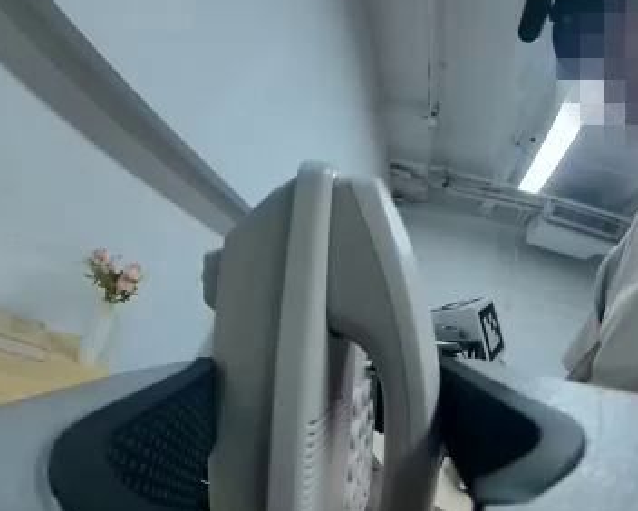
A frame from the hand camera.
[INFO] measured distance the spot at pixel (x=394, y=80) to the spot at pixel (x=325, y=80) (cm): 96
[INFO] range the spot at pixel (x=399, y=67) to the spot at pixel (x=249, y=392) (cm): 239
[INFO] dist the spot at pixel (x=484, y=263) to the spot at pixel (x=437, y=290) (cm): 70
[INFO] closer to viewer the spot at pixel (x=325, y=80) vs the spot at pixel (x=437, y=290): spot at pixel (x=325, y=80)
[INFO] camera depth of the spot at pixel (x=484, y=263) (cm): 303
